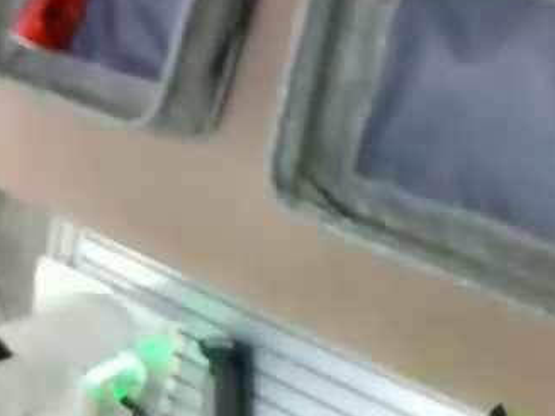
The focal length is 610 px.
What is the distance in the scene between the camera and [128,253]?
755 millimetres

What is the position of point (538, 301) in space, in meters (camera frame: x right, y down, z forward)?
(0.153, 0.052, 0.340)

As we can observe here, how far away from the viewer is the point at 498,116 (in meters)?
0.41

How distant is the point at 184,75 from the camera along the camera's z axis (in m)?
0.44

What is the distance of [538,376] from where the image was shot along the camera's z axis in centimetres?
40.9

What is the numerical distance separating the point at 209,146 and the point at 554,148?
272mm

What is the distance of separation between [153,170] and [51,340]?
0.850 ft

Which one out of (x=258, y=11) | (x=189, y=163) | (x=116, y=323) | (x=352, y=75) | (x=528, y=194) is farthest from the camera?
(x=116, y=323)

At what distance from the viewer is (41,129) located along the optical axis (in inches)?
23.83

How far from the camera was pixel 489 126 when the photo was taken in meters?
0.41

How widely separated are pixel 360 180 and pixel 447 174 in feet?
0.21

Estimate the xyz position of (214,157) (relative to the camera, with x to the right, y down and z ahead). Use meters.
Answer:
(-0.052, -0.042, 0.516)

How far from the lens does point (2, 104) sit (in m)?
0.63

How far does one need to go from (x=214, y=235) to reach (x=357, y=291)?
13.1 cm

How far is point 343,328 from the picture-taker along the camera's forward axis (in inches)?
18.72

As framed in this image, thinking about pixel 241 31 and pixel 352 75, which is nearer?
pixel 352 75

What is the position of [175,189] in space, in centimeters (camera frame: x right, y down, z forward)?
(-8.8, -1.7, 53.6)

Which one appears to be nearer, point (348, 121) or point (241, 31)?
point (348, 121)

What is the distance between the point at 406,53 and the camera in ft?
1.41

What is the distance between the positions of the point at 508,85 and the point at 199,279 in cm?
29.6

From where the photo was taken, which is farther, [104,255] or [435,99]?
[104,255]

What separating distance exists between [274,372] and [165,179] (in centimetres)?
26.2

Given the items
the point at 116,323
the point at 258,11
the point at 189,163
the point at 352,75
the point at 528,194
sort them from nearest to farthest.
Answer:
the point at 528,194 < the point at 352,75 < the point at 258,11 < the point at 189,163 < the point at 116,323
